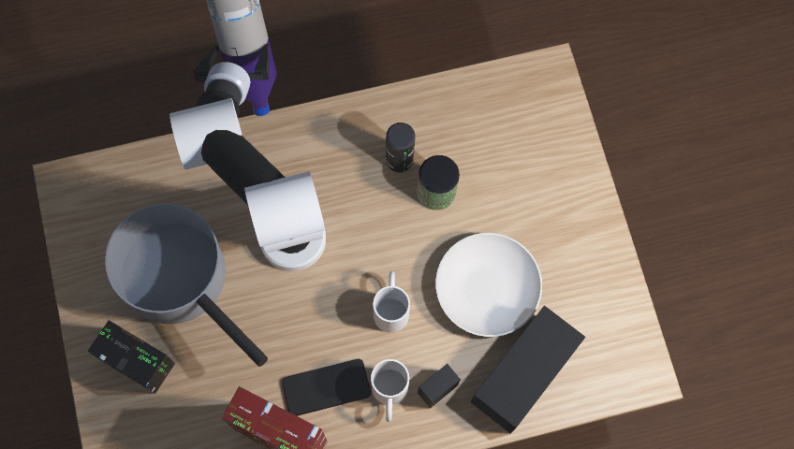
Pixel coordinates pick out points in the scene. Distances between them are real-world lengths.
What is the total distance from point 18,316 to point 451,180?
4.020 feet

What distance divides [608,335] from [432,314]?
326mm

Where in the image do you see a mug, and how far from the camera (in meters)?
(391, 307), 2.131 meters

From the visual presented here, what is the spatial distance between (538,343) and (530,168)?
0.369 m

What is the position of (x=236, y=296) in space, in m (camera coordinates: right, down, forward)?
(-0.297, 0.134, 2.136)

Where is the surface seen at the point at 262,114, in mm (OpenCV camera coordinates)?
(-249, -204, 2145)

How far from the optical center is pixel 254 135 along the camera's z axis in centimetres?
222.7

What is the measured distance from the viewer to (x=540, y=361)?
6.617 ft

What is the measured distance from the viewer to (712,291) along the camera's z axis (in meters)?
2.779

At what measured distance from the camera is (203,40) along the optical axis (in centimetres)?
294.5

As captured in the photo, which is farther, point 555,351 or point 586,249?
point 586,249

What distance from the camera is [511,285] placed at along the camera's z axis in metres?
2.145

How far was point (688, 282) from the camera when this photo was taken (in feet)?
9.136

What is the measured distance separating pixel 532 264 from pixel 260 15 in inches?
26.12

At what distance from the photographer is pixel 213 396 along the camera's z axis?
6.838ft

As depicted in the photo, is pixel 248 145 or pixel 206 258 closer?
pixel 248 145

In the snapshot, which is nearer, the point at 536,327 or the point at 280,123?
the point at 536,327

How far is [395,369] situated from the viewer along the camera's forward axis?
2.080m
